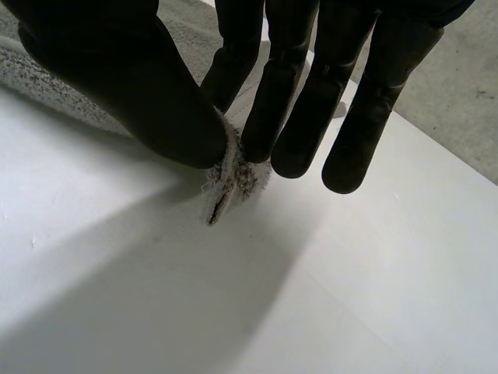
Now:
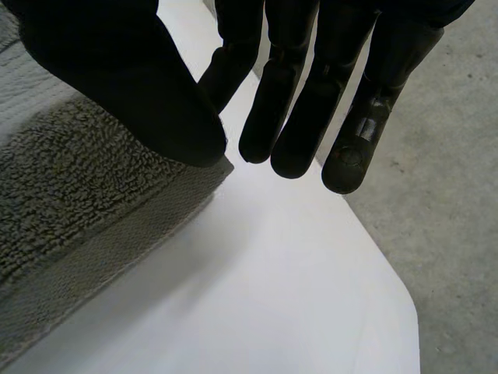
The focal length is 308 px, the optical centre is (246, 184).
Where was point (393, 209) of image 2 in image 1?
[492, 136]
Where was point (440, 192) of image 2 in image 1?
out of view
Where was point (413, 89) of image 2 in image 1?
[483, 16]
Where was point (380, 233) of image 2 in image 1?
[484, 163]
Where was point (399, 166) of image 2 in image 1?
[487, 94]
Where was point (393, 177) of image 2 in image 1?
[483, 106]
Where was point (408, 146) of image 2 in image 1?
[492, 71]
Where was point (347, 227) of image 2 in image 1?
[450, 165]
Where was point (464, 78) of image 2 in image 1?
out of view
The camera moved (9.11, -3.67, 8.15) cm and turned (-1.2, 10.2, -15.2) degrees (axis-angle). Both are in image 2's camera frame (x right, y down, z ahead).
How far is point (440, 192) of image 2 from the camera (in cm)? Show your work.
Match in image 1: out of view, so can't triangulate
Depth by eye ~ 50.2 cm
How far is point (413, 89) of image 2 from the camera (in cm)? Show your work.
Match in image 1: (483, 16)
Lens distortion: small
Corrected for the turn = (483, 16) rotated by (1.2, -10.2, 15.2) degrees = (439, 82)
Disparity in x = 439 - 413 = 26 px
Pixels from centre = 439 - 246 = 193 px
Depth = (focal length * move right - pixels from centre * move ahead) / disparity = (308 * 9.11 - 193 * 8.15) / 26 = (2805.88 - 1572.95) / 26 = 1232.93 / 26 = 47.4 cm
